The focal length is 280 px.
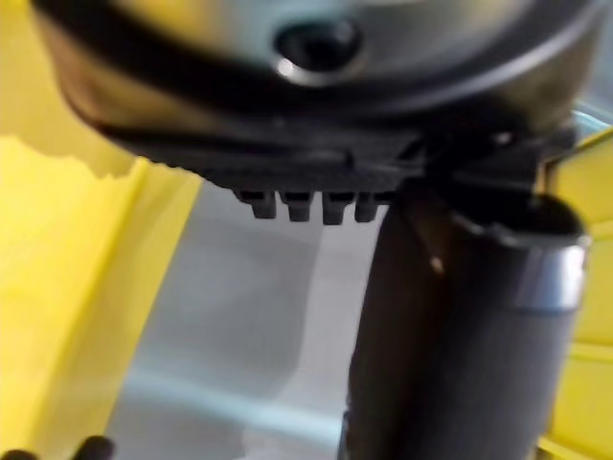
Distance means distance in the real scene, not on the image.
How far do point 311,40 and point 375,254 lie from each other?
1.63 inches

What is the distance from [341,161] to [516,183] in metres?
0.034

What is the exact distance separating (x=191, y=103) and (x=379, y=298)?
5.0 centimetres

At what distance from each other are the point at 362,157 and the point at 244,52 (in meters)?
0.028

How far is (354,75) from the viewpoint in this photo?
0.045 meters

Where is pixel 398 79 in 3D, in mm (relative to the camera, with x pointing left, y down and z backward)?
(-12, -26, -44)

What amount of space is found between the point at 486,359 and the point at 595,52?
50 mm

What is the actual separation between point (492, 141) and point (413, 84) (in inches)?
0.79

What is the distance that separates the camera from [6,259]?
143mm

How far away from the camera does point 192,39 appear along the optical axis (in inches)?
1.66

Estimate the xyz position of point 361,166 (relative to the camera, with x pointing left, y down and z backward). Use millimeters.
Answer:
(-9, -18, -63)

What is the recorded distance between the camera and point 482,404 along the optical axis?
4.4 centimetres

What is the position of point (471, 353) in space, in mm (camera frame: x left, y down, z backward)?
(-23, 16, -43)

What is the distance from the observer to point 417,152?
56 millimetres

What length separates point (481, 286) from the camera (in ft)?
0.134

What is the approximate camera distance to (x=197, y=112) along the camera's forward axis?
4.8cm

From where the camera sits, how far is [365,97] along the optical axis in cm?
4.6

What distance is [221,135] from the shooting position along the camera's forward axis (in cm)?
5.2
